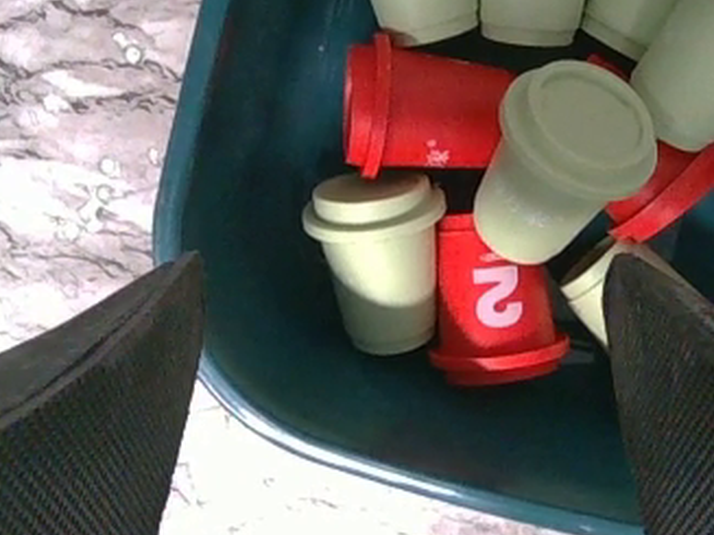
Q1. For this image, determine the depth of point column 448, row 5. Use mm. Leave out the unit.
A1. 202

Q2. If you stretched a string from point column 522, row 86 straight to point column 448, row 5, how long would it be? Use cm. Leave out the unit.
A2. 3.1

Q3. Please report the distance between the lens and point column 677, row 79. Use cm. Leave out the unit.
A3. 18.4

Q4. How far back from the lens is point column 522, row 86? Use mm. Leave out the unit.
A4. 187

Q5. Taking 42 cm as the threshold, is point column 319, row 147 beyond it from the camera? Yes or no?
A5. No.

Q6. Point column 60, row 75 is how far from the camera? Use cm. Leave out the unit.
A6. 24.1

